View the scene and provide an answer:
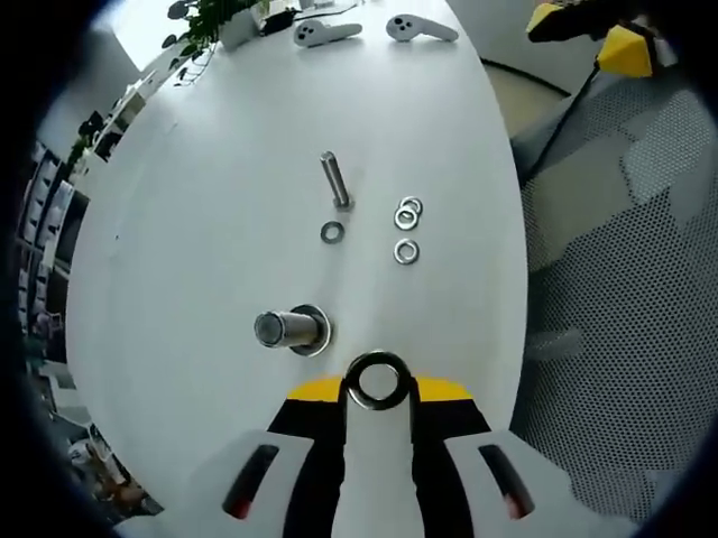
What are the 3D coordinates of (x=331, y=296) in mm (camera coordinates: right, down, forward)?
(-34, 17, 176)

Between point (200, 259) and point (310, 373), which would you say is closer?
point (310, 373)

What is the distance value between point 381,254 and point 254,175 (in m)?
0.162

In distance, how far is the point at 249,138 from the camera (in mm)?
228

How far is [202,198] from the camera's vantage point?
0.695 feet

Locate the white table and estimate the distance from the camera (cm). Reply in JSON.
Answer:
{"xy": [202, 202], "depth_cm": 21.1}

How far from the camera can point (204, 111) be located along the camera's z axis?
0.881 feet

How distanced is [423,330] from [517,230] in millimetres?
119

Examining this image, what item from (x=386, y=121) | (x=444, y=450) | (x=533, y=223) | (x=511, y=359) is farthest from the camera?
(x=386, y=121)

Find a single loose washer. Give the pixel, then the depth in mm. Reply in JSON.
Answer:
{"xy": [332, 232], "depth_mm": 188}

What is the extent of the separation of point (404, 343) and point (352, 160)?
165 millimetres

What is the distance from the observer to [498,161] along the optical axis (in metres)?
0.196

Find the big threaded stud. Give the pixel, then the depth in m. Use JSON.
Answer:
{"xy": [285, 328], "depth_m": 0.108}

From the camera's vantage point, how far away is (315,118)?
0.224 metres

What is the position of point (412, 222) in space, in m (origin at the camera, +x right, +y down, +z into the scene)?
(0.028, -0.040, 0.184)

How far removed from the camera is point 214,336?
6.88 inches

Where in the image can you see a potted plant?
[212, 19]

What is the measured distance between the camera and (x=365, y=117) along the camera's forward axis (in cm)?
21.9

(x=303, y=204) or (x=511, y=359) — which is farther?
(x=303, y=204)

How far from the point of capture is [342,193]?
0.171 m

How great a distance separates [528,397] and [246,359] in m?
0.245
